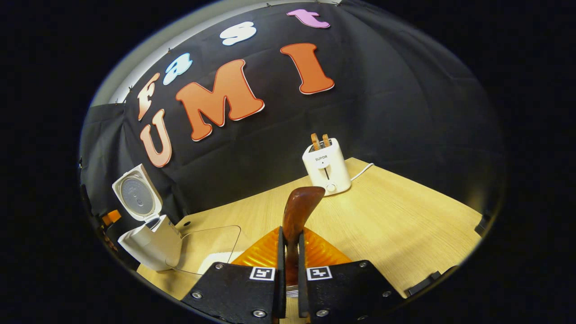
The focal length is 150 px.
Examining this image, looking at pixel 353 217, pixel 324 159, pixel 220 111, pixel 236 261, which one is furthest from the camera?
pixel 220 111

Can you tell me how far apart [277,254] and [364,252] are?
24.6 cm

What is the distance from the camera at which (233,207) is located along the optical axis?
2.444 feet

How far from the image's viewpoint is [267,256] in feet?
0.278

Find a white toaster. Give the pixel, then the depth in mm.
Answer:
[326, 167], 461 mm

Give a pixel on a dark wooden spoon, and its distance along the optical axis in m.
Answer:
(300,204), 0.104 m

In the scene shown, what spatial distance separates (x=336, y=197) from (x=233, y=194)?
597 mm

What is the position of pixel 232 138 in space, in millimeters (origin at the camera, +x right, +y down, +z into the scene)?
(-284, -157, 685)

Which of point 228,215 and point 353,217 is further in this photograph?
point 228,215

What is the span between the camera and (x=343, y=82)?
600mm

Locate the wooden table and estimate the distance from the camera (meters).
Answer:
(396, 225), 0.241 meters

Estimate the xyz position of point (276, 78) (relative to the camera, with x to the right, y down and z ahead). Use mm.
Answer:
(-60, -485, 589)

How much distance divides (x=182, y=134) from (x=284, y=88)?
2.044ft

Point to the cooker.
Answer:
(150, 245)

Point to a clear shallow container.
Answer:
(209, 245)

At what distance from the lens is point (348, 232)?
299 millimetres

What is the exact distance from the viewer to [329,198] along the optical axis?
494mm

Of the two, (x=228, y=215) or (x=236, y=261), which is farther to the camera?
(x=228, y=215)

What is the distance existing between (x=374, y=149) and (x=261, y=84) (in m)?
0.733

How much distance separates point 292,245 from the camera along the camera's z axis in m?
0.112

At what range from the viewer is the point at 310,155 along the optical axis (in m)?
0.476

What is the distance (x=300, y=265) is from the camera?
0.074m
